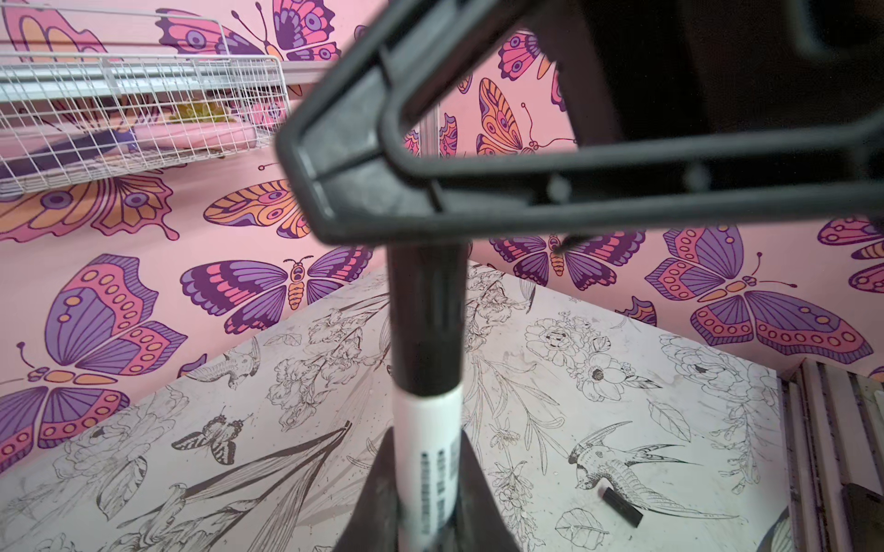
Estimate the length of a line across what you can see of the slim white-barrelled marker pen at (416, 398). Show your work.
Physical span ≈ 1.3 cm
Opposite edges: (392, 399), (461, 397)
Apparent span = √((461 - 392)² + (399 - 397)²) = 69 px
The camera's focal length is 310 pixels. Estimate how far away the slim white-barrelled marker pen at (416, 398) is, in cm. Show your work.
Distance = focal length · physical span / apparent span = 310 · 1.3 / 69 = 5.8 cm
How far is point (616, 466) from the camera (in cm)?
35.8
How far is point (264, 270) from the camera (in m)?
0.575
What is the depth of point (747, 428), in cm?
38.8
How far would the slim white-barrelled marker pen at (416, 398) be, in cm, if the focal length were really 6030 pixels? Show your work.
Distance = focal length · physical span / apparent span = 6030 · 1.3 / 69 = 113.6 cm
